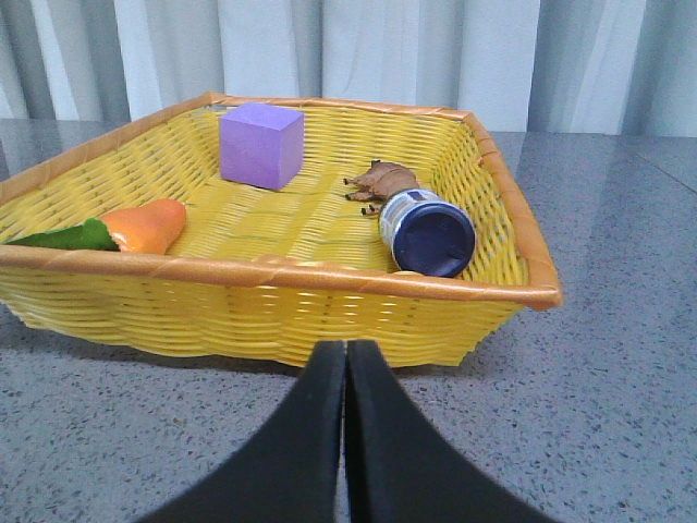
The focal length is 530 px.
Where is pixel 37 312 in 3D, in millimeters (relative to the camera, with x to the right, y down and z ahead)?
(-146, 30, 257)

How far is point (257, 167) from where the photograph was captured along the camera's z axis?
48.4cm

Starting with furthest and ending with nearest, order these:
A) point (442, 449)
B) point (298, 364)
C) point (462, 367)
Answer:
point (462, 367)
point (298, 364)
point (442, 449)

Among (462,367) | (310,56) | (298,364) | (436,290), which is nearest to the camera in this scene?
(436,290)

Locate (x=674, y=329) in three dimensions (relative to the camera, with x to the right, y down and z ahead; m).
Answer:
(0.197, 0.048, 0.323)

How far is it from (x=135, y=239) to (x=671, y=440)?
0.965 feet

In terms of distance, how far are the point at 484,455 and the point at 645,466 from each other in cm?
6.9

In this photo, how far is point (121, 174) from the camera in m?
0.388

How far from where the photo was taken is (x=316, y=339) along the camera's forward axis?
9.82 inches

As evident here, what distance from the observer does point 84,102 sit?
2.436 feet

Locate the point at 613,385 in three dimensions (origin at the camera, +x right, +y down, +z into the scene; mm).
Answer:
(138, 70, 278)

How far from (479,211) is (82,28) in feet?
2.033

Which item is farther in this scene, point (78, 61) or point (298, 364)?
point (78, 61)

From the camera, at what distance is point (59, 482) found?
21.7 centimetres

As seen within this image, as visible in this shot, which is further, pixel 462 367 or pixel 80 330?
pixel 462 367

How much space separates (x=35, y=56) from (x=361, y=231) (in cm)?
58.1

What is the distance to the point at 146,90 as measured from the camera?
72.8cm

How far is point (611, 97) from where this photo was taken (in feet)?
2.327

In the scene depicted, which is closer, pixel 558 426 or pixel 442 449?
pixel 442 449

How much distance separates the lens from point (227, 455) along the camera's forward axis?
23.1 cm

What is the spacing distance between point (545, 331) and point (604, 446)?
84 millimetres

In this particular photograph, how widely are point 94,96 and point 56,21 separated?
10.4 cm

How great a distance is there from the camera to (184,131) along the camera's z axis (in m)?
0.493
